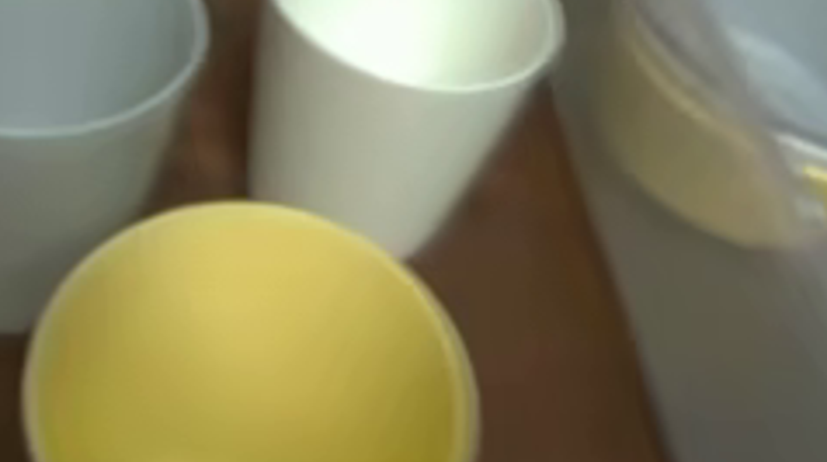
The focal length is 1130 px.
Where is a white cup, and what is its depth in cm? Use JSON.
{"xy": [408, 26], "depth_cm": 32.9}
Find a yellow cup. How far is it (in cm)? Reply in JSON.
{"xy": [248, 390], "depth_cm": 24.2}
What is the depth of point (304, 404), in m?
0.24
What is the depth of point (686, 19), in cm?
30.2
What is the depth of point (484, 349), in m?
0.32
